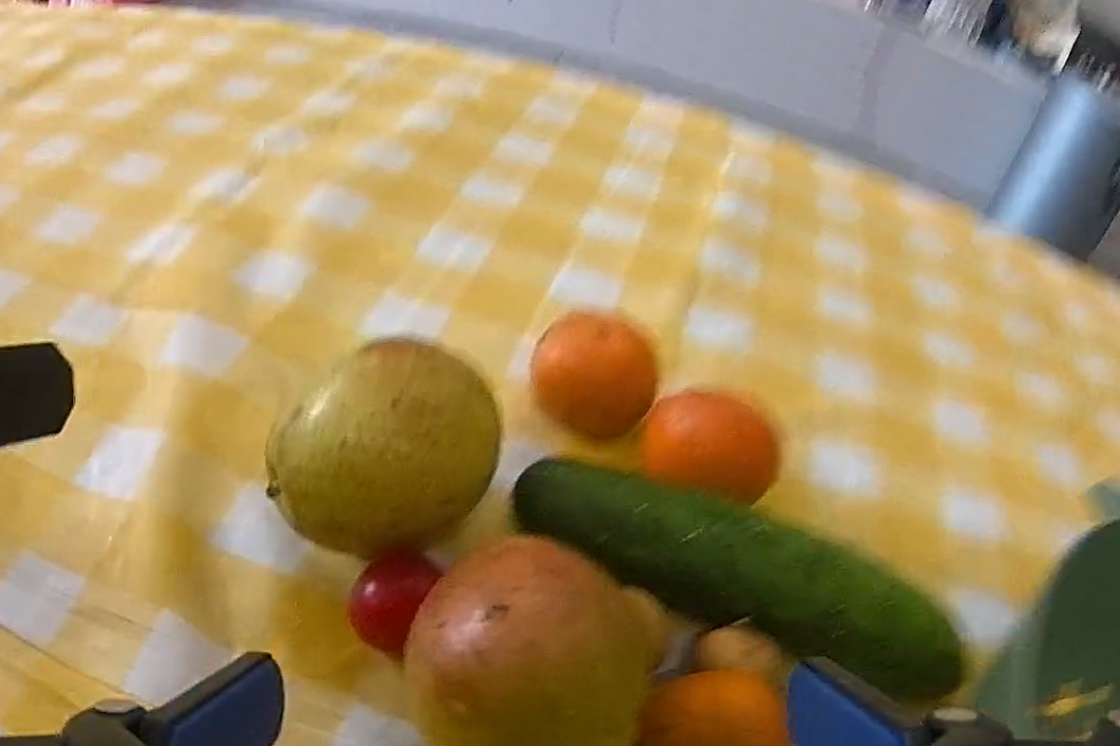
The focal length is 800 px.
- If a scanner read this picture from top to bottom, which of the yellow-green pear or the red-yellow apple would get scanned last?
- The red-yellow apple
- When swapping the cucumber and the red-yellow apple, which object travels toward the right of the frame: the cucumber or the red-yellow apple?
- The red-yellow apple
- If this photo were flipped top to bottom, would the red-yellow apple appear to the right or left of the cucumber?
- Left
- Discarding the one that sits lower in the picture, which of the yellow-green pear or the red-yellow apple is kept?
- The yellow-green pear
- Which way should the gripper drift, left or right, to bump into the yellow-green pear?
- Left
